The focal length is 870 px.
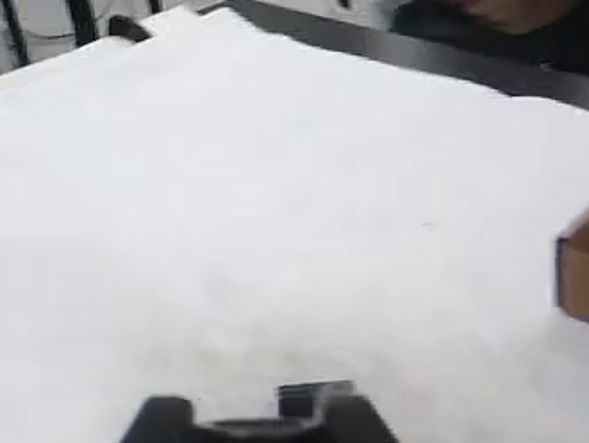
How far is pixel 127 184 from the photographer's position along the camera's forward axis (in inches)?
23.11

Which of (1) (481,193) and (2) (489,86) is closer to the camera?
(1) (481,193)

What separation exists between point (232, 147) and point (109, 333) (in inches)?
8.32

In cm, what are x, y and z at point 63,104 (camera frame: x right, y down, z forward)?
(-19.3, -9.7, 72.1)

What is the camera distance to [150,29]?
85.5 cm

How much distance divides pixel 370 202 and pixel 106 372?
0.649 ft

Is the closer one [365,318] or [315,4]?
[365,318]

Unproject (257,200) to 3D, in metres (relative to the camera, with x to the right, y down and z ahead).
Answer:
(-0.023, -0.013, 0.550)

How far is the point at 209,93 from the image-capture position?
0.709m

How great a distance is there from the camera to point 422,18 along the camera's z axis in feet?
5.353

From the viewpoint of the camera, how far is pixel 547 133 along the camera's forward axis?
587 millimetres

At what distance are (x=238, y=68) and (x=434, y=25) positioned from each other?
3.136 feet

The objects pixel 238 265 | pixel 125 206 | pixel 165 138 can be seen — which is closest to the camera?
pixel 238 265

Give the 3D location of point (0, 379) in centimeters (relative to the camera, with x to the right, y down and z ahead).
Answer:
(-14.3, 7.7, 42.2)

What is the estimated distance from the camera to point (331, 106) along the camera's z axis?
2.174ft

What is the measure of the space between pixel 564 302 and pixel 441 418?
93 mm

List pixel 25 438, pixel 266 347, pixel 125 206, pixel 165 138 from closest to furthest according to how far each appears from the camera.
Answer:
pixel 25 438, pixel 266 347, pixel 125 206, pixel 165 138

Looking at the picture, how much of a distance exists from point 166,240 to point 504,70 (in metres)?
0.321

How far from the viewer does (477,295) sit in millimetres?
443

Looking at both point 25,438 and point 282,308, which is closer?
point 25,438

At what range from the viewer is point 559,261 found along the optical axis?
0.413 m

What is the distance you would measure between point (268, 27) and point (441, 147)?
31.5cm

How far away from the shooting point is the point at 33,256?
1.697ft
